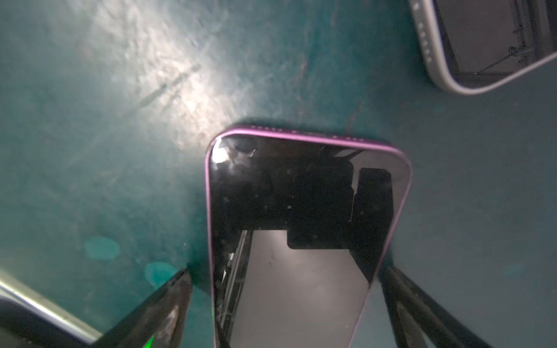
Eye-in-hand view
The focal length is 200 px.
Break down the path from the hand to the purple-edged phone at pixel (306, 195) into its three gripper-frame parts. Right 1 cm, up 4 cm, forward 0 cm
